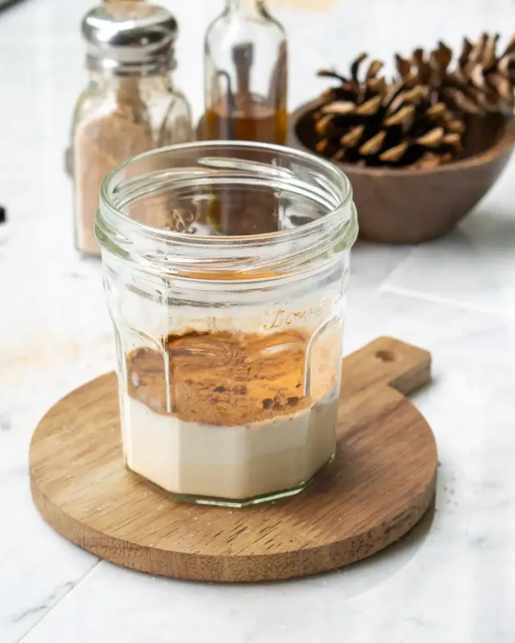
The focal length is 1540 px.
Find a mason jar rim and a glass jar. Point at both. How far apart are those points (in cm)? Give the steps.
Mason jar rim: pixel (226, 243), depth ≈ 45.6 cm
Glass jar: pixel (226, 316), depth ≈ 47.3 cm
Offset in the image plane ≈ 2.2 cm
Depth offset = 47.3 - 45.6 = 1.7 cm
Distance = √(offset in the image plane² + depth offset²) = √(2.2² + 1.7²) = 2.8 cm
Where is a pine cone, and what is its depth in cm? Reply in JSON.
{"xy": [385, 122], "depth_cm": 67.3}
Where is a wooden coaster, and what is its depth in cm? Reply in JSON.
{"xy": [258, 532], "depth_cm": 47.7}
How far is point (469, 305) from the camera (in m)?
0.642
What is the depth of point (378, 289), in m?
0.656
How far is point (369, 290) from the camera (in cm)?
65.4
